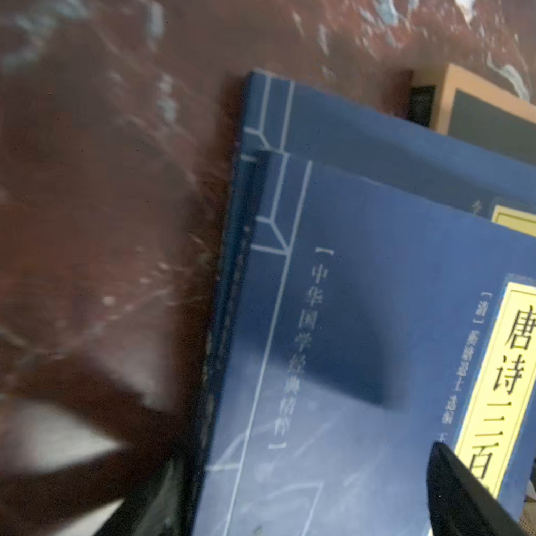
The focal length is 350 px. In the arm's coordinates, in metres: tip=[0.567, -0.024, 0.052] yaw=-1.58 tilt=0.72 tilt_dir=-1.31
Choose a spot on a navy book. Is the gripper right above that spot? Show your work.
Navy book: at (349, 354)
Going straight down, the gripper lands at: (307, 457)
Gap right in the picture ≈ 0.009 m
Gap up in the picture ≈ 0.028 m
Picture right, in the arm's axes = (cos(yaw), sin(yaw)) = (cos(-1.58), sin(-1.58)) = (-0.009, -1.000)
Picture up, in the arm's axes = (-sin(yaw), cos(yaw)) = (1.000, -0.009)
Move = gap right × picture right + gap up × picture up = 0.009 × (-0.009, -1.000) + 0.028 × (1.000, -0.009) = (0.028, -0.009) m
Target = tip + move = (0.567, -0.024) + (0.028, -0.009) = (0.595, -0.033) m
Distance to move = √(0.028² + (-0.009)²) = 0.029 m
Lined up (within 0.02 m)? 0.029 ≥ 0.02, so no
